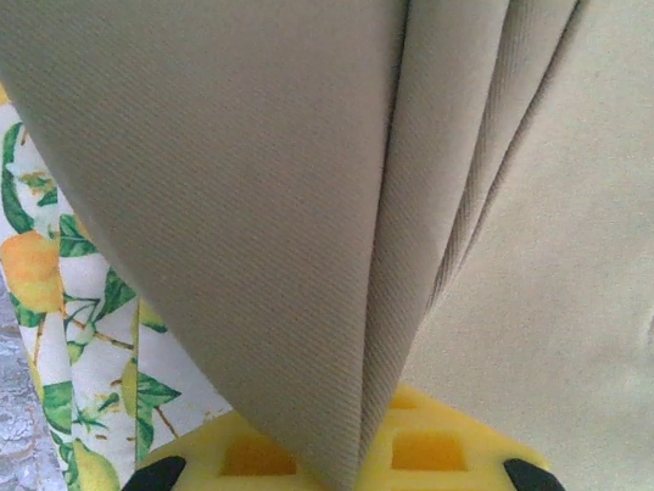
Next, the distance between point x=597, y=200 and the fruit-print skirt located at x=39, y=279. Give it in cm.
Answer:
17.8 cm
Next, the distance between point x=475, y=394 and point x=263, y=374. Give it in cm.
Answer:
11.5 cm
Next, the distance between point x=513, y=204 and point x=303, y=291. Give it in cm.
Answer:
11.0 cm
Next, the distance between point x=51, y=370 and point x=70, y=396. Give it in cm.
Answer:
0.9 cm
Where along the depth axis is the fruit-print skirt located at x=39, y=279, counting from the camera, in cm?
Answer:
12.6 cm
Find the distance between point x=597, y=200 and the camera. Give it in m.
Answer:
0.167 m
